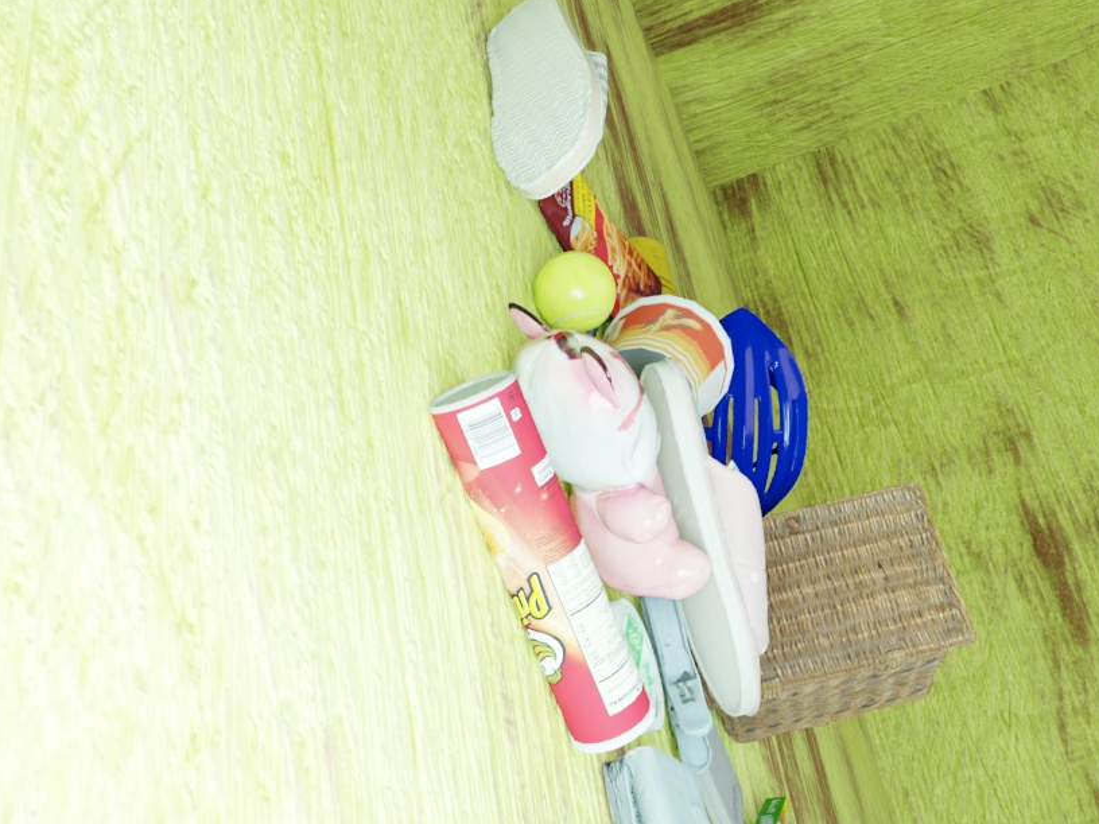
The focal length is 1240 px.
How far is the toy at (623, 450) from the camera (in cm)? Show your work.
Edge pixels: (519, 304), (640, 596)
Physical span across the line of sight: about 21.6 cm
Span in the image = sqrt((640 - 519)^2 + (596 - 304)^2) = 316 px
Distance = focal length * physical span / span in the image = 1240 * 21.6 / 316 = 84.8 cm
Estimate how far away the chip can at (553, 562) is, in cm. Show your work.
Edge pixels: (466, 381), (623, 744)
Physical span across the line of sight: about 22.0 cm
Span in the image = sqrt((623 - 466)^2 + (744 - 381)^2) = 395 px
Distance = focal length * physical span / span in the image = 1240 * 22.0 / 395 = 69.1 cm
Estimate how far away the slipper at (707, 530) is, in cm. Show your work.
Edge pixels: (653, 363), (744, 715)
Physical span across the line of sight: about 27.3 cm
Span in the image = sqrt((744 - 653)^2 + (715 - 363)^2) = 364 px
Distance = focal length * physical span / span in the image = 1240 * 27.3 / 364 = 93.0 cm
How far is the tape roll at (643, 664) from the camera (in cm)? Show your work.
Edge pixels: (623, 598), (661, 728)
Physical span across the line of sight: about 9.6 cm
Span in the image = sqrt((661 - 623)^2 + (728 - 598)^2) = 135 px
Distance = focal length * physical span / span in the image = 1240 * 9.6 / 135 = 88.2 cm
